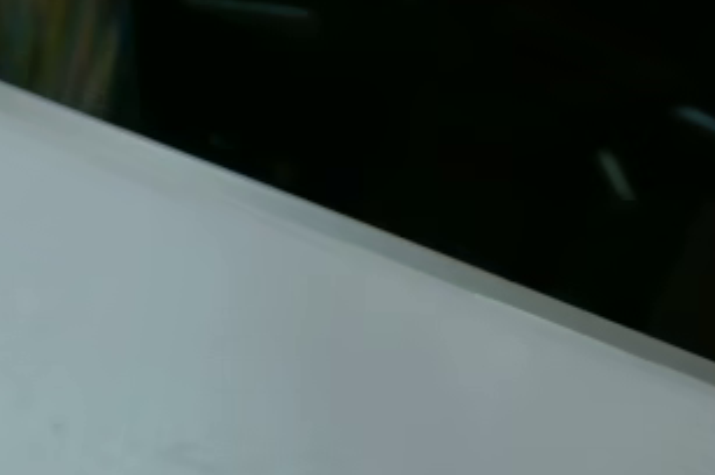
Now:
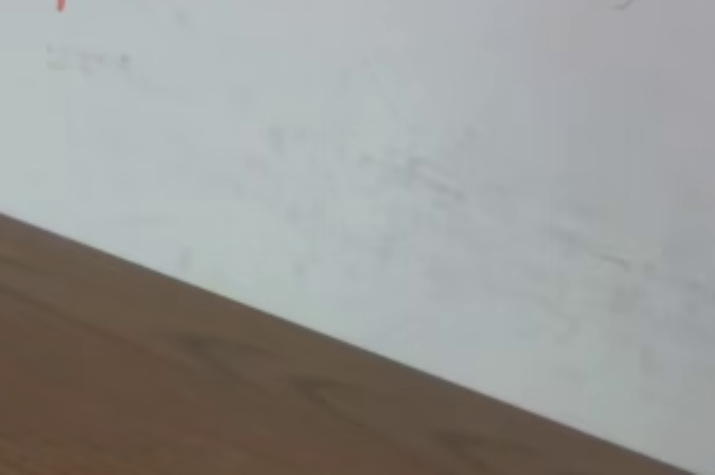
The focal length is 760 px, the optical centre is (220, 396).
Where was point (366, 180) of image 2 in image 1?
[139, 462]
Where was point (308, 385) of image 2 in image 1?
out of view
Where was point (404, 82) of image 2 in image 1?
[163, 382]
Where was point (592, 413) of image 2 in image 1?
out of view
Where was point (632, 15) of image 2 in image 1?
[337, 330]
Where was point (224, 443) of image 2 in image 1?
out of view
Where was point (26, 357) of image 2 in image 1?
out of view
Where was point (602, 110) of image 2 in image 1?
[326, 400]
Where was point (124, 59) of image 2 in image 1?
out of view
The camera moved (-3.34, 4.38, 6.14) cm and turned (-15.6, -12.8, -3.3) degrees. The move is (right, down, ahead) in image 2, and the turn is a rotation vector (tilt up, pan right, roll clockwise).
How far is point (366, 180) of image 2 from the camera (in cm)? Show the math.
In image 1: (139, 462)
Lens distortion: small
With the camera's turn undone = (139, 462) rotated by (15.6, 12.8, 3.3) degrees = (313, 253)
Parallax in y = 253 - 180 = 73 px
Pixels from centre = 253 - 396 = -143 px
Depth = (focal length * move down - pixels from centre * move ahead) / parallax = (760 * 4.38 - (-143) * 6.14) / 73 = (3328.8 - (-878.02)) / 73 = 4206.82 / 73 = 57.6 cm
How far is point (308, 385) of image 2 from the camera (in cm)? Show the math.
In image 1: out of view, so can't triangulate
Depth by eye ~ 54.5 cm
